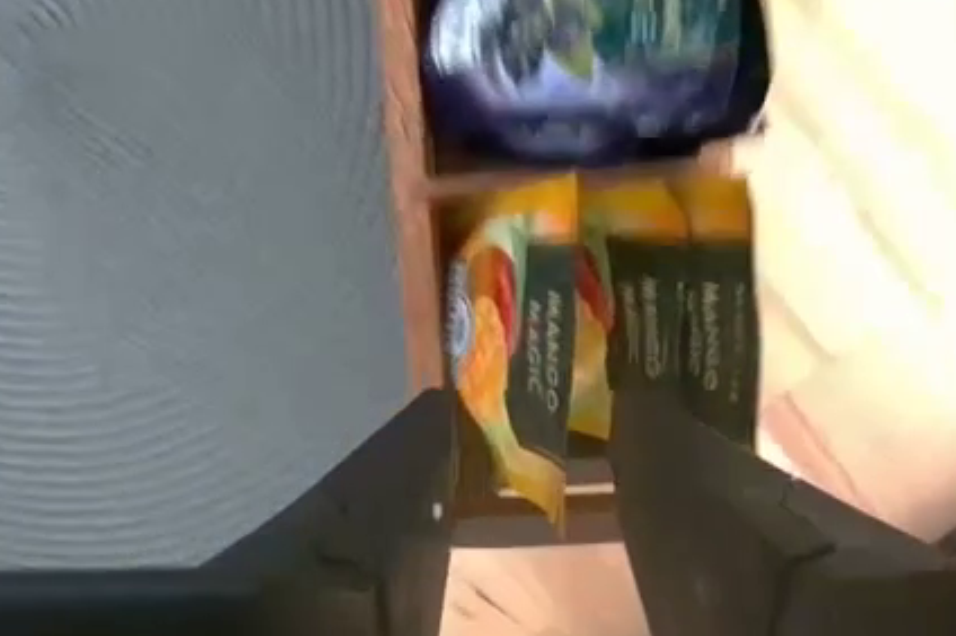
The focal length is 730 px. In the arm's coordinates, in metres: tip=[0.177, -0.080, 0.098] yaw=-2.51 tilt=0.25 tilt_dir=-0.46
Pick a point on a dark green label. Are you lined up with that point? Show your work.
Dark green label: at (537, 382)
Spot straight below the gripper: (544, 370)
Error right in the image ≈ -0.002 m
Error up in the image ≈ -0.002 m
Image right, in the arm's axes = (cos(yaw), sin(yaw)) = (cos(-2.51), sin(-2.51)) = (-0.807, -0.590)
Image up, in the arm's axes = (-sin(yaw), cos(yaw)) = (0.590, -0.807)
Move = error right · image right + error up · image up = -0.002 · (-0.807, -0.590) + (-0.002) · (0.590, -0.807) = (0.000, 0.003) m
Target = tip + move = (0.177, -0.080) + (0.000, 0.003) = (0.177, -0.077) m
Length of the move = √(0.000² + 0.003²) = 0.003 m
Lined up (within 0.02 m)? 0.003 < 0.02, so yes
